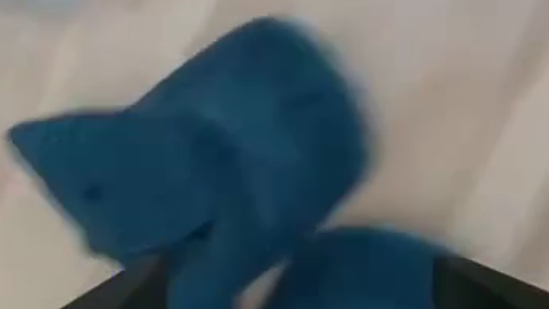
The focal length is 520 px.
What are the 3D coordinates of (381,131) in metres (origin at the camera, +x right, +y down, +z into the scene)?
(0.067, -0.014, 0.330)

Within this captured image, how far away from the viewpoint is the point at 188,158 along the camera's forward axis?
0.986ft

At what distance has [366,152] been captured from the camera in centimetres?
32.4

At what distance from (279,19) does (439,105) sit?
11.5cm

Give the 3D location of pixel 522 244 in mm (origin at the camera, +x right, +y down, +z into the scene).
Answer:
(150, 55, 317)

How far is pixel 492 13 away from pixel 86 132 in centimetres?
25.5

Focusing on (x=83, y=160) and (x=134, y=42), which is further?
(x=134, y=42)

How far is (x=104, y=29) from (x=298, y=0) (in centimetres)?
13.5

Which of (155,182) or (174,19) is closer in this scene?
(155,182)

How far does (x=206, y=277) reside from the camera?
29.4 cm

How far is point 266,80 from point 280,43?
0.076ft

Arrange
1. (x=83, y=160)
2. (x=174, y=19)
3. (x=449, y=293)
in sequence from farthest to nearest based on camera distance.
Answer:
(x=174, y=19) > (x=83, y=160) > (x=449, y=293)

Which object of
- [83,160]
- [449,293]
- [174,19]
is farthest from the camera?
[174,19]

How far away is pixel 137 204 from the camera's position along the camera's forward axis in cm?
29.4

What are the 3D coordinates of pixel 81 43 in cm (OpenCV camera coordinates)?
(-13.5, -7.7, 35.8)

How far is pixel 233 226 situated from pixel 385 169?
104 millimetres

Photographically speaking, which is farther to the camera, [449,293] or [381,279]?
[381,279]

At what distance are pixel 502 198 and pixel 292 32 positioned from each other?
0.531 ft

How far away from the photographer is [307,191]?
309 mm

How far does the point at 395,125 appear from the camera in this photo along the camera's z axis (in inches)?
12.98

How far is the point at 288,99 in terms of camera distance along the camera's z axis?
0.305 metres

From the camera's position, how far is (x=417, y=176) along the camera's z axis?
327 millimetres

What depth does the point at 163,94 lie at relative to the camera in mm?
321
